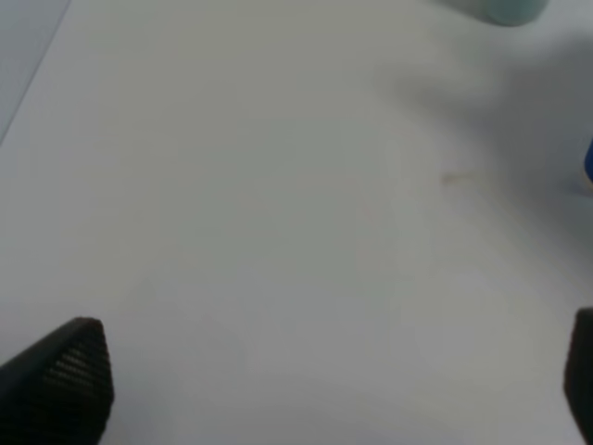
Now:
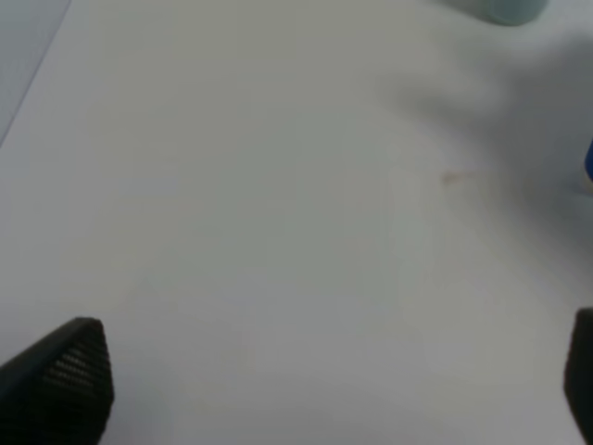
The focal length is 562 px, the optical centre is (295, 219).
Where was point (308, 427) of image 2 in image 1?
[307, 428]
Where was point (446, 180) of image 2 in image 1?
[445, 180]
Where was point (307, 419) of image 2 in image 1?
[306, 420]
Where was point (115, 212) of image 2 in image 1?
[115, 213]
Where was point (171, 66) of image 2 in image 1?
[171, 67]
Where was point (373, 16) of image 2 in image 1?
[373, 16]
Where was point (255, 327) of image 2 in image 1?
[254, 328]
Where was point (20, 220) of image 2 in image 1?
[20, 221]
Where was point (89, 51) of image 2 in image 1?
[89, 52]
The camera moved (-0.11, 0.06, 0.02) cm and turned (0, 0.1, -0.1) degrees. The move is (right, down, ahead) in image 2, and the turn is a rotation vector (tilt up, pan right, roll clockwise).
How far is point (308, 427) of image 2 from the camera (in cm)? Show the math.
In image 1: (307, 428)
Lens distortion: small
Without the rotation = (307, 428) rotated by (0, -0.1, 0.1) degrees = (306, 428)
Shift in x = 306 − 308 = -2 px, too small to triangulate
Depth by eye ≈ 31.3 cm
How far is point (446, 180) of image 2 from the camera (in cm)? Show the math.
In image 1: (445, 180)
Lens distortion: small
Without the rotation = (445, 180) rotated by (0, -0.1, 0.1) degrees = (444, 180)
Shift in x = 444 − 446 = -2 px, too small to triangulate
Depth by eye ≈ 42.4 cm
